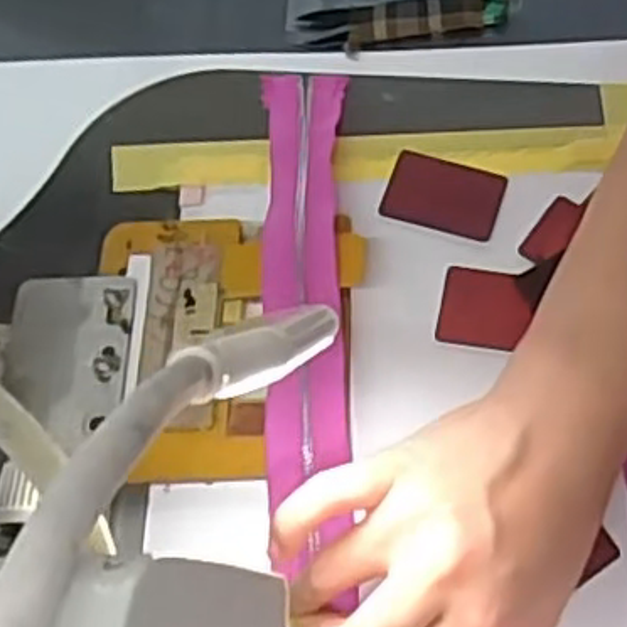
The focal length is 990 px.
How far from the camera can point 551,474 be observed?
33.3 centimetres

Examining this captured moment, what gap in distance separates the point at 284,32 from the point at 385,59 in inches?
2.16

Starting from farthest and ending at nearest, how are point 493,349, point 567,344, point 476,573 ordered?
1. point 493,349
2. point 567,344
3. point 476,573

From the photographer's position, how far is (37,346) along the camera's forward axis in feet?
1.42

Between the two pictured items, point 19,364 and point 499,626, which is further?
point 19,364

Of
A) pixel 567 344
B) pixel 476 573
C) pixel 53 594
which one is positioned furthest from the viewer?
pixel 567 344

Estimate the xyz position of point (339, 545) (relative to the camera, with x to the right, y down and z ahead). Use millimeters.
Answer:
(10, 77, 345)

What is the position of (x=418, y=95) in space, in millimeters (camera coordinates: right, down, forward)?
(50, -105, 468)

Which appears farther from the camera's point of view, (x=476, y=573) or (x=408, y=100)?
(x=408, y=100)

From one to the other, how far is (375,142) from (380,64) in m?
0.04

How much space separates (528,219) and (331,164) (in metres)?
0.09

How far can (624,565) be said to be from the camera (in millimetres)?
371

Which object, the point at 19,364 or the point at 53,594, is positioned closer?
the point at 53,594

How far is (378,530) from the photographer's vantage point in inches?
13.29

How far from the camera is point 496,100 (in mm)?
460

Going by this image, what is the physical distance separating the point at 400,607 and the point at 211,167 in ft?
0.74

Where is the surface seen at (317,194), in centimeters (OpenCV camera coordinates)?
(0.2, -5.4, 44.8)

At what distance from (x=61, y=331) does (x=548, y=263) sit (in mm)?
207

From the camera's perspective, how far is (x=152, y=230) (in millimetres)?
450

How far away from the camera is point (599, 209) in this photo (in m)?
0.38

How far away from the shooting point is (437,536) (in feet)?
1.07

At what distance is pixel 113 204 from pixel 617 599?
274mm

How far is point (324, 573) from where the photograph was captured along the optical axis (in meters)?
0.35
